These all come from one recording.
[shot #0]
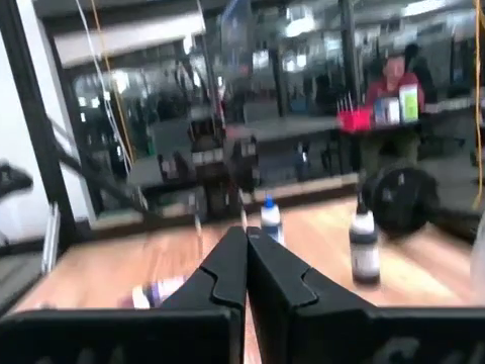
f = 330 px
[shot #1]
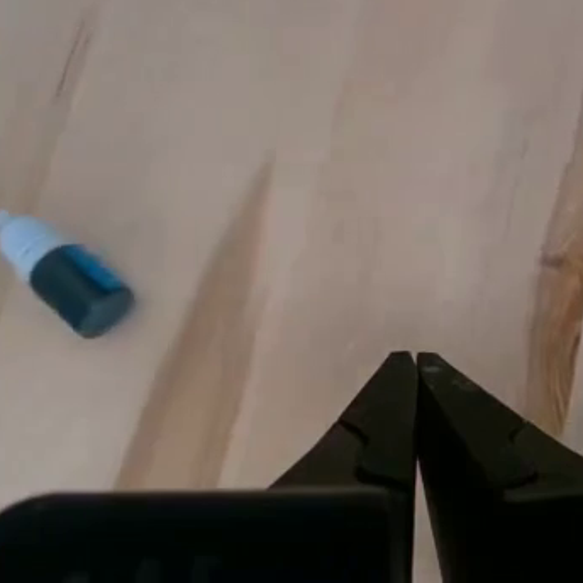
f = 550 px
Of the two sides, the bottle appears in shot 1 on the left.
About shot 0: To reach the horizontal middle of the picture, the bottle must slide left.
